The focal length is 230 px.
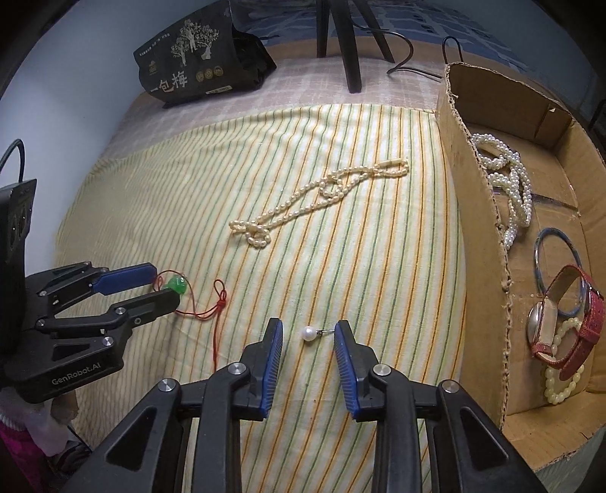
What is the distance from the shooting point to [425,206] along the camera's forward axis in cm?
14.0

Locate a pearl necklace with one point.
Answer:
[322, 204]

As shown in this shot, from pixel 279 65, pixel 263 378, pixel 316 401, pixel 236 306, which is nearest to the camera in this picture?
pixel 263 378

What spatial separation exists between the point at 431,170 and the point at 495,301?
117 mm

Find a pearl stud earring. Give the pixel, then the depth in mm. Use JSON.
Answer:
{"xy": [308, 334], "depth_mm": 130}

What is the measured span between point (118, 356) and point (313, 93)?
0.948ft

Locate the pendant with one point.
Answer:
(177,284)

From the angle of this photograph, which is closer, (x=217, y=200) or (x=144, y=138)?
(x=217, y=200)

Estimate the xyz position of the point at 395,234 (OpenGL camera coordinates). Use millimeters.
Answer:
(57, 18, -139)

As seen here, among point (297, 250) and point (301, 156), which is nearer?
point (297, 250)

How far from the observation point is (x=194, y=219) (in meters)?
0.184

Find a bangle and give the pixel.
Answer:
(557,273)

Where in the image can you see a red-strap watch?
[568, 322]

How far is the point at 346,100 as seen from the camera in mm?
196

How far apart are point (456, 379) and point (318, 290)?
0.104 m

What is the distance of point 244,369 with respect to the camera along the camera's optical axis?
0.254ft

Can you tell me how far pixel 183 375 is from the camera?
14.4 cm

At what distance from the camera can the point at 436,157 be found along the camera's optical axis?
0.149 m

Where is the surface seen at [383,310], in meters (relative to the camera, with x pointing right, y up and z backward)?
(0.045, -0.027, -0.128)

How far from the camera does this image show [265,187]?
176 mm

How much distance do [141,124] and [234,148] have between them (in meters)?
0.318

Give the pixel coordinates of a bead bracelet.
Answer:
(560,379)

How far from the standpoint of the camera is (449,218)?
0.439 feet
